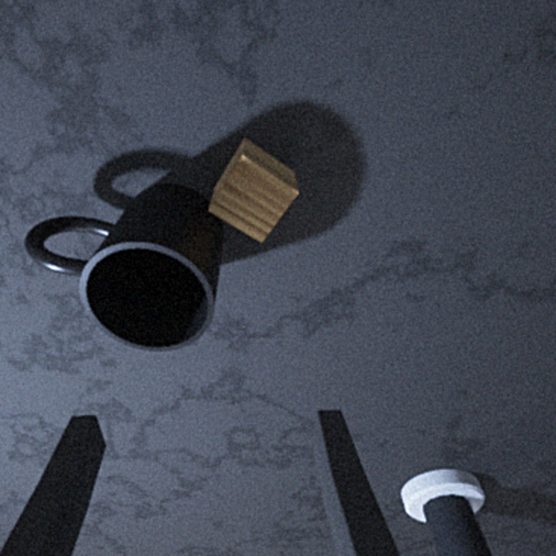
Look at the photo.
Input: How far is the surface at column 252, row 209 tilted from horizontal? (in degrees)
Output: 0
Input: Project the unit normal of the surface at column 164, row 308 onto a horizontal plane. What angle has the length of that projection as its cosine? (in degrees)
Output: 0
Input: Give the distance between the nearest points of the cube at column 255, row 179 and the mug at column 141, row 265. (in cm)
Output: 0.8
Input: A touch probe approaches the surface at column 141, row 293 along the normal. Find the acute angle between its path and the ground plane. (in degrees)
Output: 0
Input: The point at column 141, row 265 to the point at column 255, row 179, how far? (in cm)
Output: 11.3
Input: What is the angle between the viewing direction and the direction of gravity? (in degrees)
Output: 32
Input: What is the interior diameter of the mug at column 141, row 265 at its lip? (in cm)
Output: 6.6
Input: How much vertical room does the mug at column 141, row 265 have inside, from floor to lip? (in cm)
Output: 8.0
